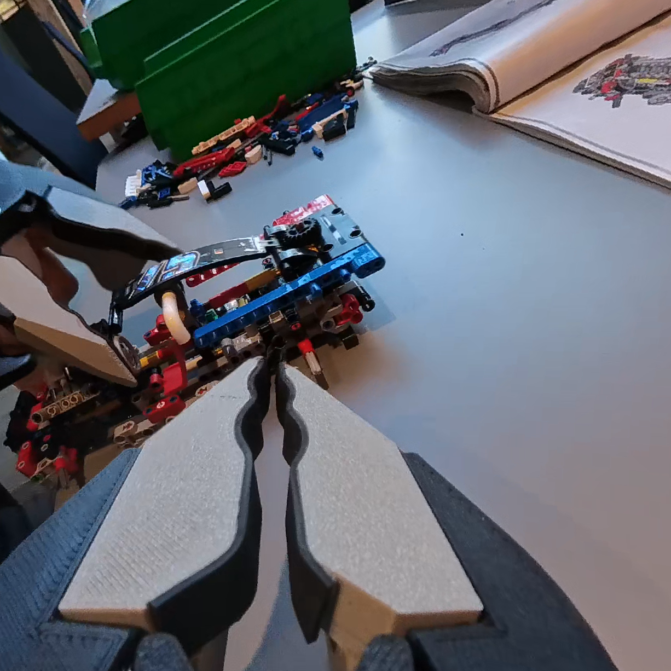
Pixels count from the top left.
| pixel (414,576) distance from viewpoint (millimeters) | 66 |
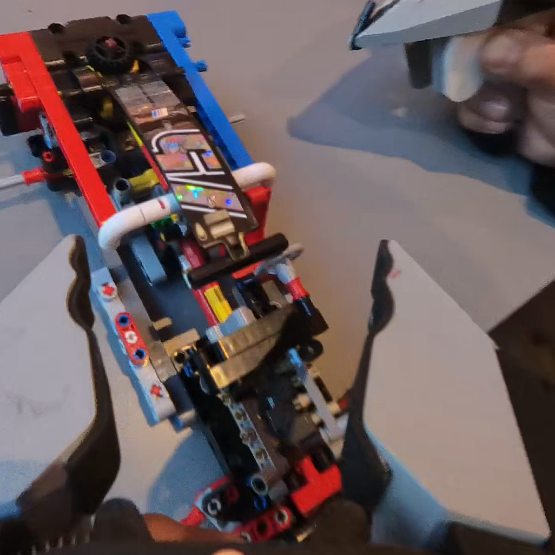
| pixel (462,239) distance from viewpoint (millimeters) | 290 |
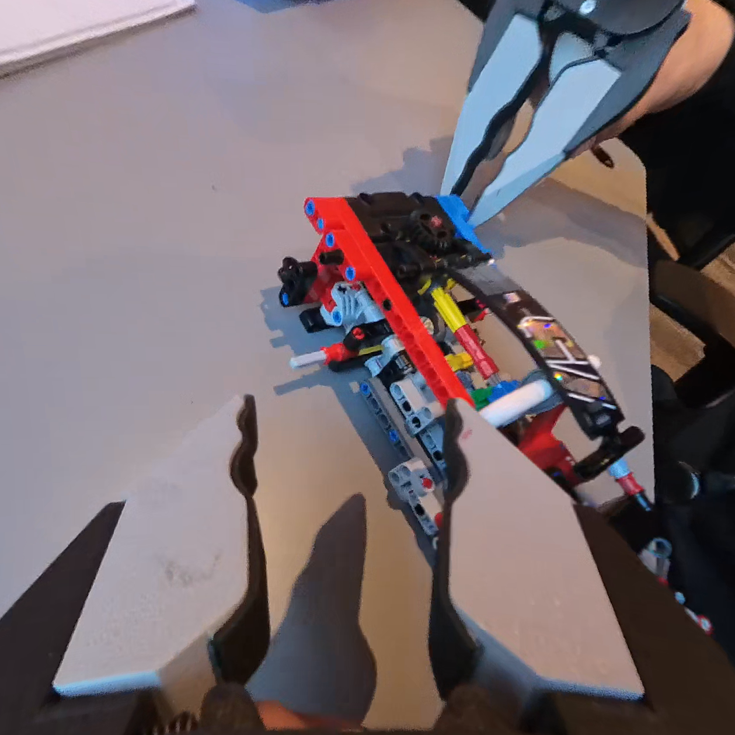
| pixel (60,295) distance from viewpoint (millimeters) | 173 |
